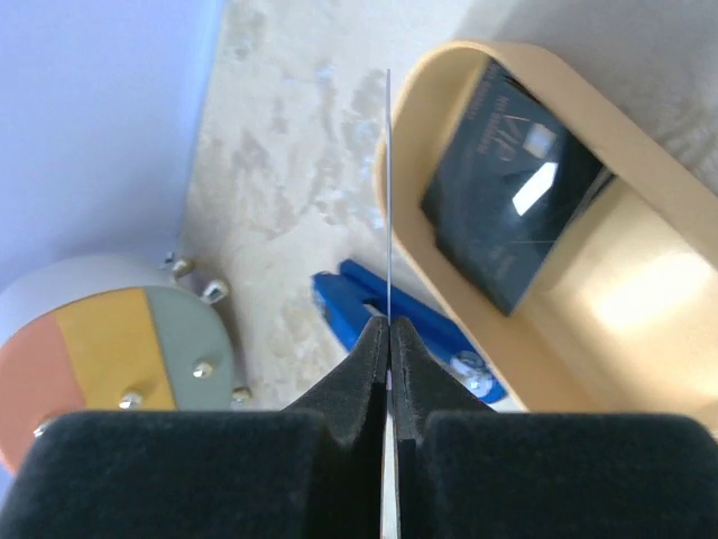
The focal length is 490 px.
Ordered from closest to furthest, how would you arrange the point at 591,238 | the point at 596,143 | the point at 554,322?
the point at 596,143
the point at 591,238
the point at 554,322

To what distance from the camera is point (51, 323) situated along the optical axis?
48.0 cm

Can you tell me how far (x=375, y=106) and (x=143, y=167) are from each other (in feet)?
1.318

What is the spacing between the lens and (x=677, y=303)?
175 mm

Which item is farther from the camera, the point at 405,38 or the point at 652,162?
the point at 405,38

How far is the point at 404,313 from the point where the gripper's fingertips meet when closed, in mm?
154

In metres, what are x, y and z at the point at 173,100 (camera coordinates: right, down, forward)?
(-0.192, -0.176, 0.524)

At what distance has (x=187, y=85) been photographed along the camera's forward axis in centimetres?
51.2

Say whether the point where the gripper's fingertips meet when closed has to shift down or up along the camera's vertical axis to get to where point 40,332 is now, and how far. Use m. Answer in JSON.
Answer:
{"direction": "down", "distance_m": 0.042}

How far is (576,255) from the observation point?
0.205 metres

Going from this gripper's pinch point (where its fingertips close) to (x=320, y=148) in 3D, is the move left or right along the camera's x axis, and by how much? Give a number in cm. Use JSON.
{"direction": "left", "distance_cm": 3.6}

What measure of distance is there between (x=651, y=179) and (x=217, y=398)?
557mm

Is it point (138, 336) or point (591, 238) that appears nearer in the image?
point (591, 238)

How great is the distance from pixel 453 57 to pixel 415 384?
14.1 cm

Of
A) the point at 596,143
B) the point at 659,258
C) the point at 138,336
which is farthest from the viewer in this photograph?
the point at 138,336

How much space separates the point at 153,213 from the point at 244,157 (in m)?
0.279

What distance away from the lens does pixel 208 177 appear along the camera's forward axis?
550 millimetres

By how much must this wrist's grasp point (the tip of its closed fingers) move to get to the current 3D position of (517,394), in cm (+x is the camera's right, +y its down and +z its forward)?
(5.8, 3.5, 5.2)

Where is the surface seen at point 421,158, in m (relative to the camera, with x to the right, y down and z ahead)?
(0.030, -0.053, 0.233)

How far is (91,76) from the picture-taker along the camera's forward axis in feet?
1.504

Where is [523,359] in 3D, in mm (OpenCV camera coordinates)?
(75, 41, 215)

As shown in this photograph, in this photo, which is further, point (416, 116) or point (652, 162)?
point (416, 116)

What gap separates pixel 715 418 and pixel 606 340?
0.049 metres

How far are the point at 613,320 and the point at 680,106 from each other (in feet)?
0.286

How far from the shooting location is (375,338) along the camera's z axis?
4.81 inches

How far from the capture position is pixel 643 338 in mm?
190

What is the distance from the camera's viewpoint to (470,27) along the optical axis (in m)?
0.221
